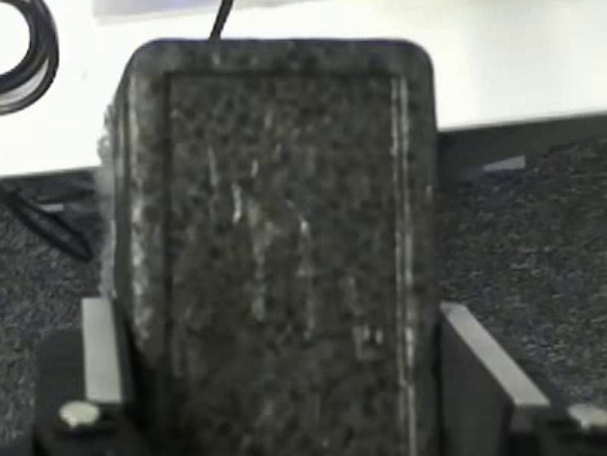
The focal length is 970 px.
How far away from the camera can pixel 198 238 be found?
15.7cm

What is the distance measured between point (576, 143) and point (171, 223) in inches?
48.45

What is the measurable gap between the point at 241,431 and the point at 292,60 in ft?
0.20

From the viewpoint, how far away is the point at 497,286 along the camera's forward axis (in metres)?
1.32

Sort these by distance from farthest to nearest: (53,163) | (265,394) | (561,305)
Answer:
(561,305) → (53,163) → (265,394)

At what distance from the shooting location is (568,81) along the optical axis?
0.56 metres

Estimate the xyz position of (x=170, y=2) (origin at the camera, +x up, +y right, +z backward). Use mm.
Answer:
(124, -73, -532)

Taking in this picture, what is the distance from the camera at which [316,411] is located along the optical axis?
0.16 meters

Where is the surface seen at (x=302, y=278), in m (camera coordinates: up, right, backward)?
(-0.008, -0.001, -0.159)

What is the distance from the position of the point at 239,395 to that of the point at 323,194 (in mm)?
35

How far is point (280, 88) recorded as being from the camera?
0.533 ft

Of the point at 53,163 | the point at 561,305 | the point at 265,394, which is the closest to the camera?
the point at 265,394

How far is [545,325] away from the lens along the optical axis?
132.4 cm

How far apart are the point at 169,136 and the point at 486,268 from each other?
46.80 inches

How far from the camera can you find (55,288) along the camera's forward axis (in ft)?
4.17

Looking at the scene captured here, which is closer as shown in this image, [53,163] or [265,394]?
[265,394]

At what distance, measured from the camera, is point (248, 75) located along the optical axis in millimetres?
161

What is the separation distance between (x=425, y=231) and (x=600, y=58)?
42.2 cm

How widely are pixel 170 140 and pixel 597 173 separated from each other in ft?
4.05

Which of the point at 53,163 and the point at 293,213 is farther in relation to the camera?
the point at 53,163

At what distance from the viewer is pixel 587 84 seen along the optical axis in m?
0.56

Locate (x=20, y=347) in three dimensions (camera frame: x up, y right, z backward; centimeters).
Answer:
(-16.2, -37.9, -126.4)

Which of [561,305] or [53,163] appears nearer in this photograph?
[53,163]
